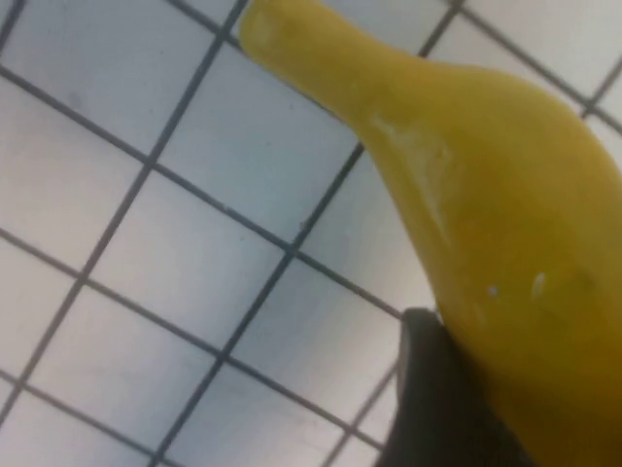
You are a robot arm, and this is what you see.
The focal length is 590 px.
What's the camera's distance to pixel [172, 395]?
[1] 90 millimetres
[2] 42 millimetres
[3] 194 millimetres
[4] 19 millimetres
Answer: 3
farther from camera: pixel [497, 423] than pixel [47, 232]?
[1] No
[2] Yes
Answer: 1
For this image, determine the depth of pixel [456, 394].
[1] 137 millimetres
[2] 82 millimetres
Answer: 2
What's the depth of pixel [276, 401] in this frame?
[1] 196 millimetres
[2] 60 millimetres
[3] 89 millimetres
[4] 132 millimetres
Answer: 1
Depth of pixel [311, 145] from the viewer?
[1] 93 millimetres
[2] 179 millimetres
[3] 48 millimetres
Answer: 2
